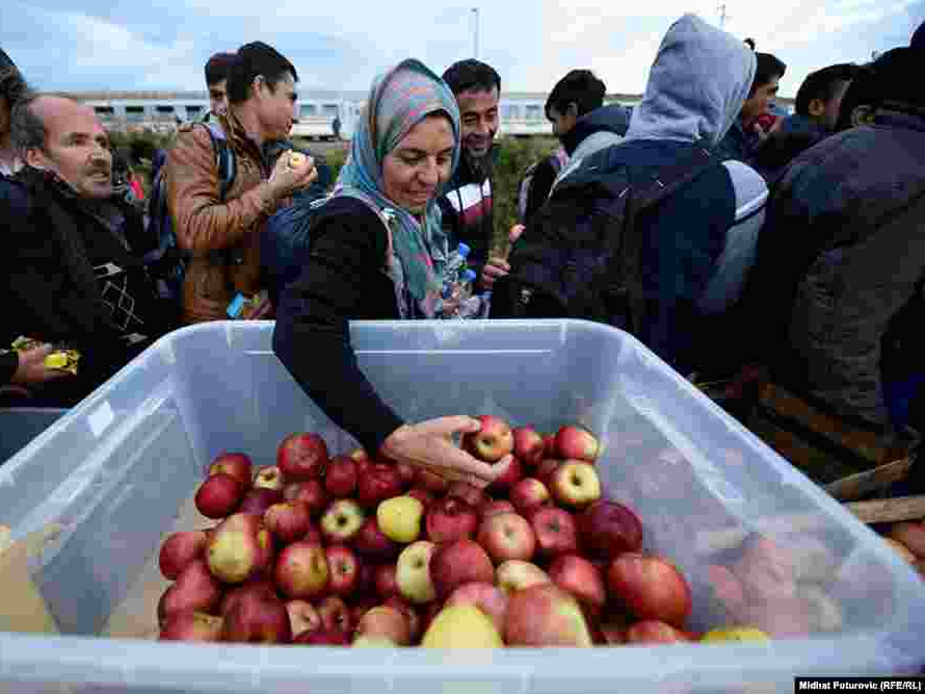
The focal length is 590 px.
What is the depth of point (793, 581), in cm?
60.7
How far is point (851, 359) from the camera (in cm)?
89.2
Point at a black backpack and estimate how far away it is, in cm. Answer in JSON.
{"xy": [588, 246], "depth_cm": 97.5}
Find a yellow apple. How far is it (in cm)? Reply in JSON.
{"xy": [463, 630], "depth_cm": 60.3}
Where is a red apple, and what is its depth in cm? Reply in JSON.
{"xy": [545, 618], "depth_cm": 60.2}
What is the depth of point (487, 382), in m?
0.97
